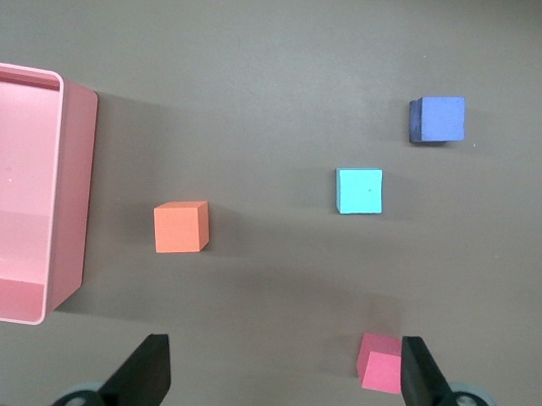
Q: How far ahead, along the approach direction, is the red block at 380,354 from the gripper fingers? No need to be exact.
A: About 39 centimeters.
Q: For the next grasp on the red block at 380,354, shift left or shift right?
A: Right, that's it.
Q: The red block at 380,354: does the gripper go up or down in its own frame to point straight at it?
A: You'd move down.
